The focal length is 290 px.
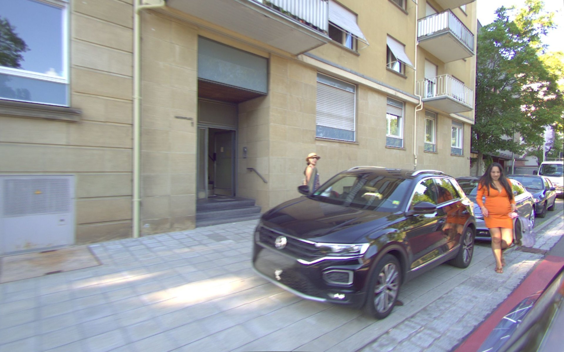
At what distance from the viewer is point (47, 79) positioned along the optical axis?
5.00m

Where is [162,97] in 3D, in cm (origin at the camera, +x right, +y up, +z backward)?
(-244, 152, -613)

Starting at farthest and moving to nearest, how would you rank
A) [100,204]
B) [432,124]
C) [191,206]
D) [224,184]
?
[432,124] > [224,184] > [191,206] > [100,204]

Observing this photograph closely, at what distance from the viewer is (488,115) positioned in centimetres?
2383

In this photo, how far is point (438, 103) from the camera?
1521cm

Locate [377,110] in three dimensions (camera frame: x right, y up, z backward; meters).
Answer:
(4.01, 2.44, -11.81)

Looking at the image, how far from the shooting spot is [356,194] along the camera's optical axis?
5163mm

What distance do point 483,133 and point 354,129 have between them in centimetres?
1704

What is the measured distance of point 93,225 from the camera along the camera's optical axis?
5340mm

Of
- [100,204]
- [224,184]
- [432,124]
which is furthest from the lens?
[432,124]

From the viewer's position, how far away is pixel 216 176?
999cm

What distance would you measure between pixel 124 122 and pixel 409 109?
486 inches

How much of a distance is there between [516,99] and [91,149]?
988 inches

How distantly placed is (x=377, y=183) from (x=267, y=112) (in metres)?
4.29

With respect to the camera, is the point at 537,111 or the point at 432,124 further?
the point at 537,111

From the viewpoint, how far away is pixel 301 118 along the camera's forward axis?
892cm

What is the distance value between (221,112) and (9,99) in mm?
4971

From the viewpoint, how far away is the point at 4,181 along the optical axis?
4.60 metres

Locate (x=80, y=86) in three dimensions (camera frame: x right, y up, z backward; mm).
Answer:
(-3517, 1476, -5172)

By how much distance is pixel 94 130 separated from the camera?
5328mm

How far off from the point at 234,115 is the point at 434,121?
40.6 ft

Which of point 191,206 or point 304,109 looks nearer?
point 191,206

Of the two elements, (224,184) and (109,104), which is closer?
(109,104)
